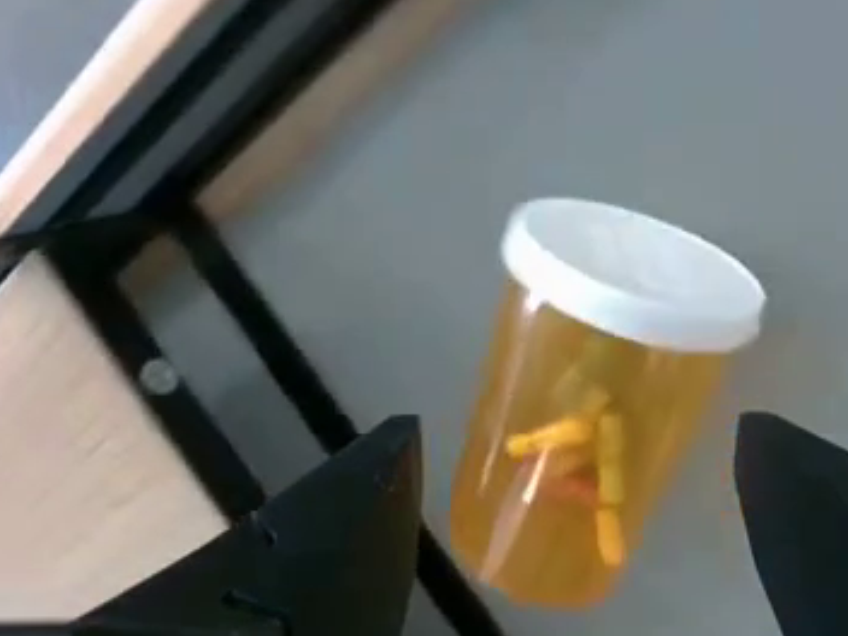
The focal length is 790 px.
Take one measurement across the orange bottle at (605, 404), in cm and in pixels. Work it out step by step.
Physical size ≈ 7.1 cm
Edge pixels: (565, 606), (644, 216)
Size in the image = √((644 − 565)² + (606 − 216)²) = 398 px
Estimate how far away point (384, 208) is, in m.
0.17
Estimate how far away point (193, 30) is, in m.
0.15
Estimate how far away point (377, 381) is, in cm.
17.9
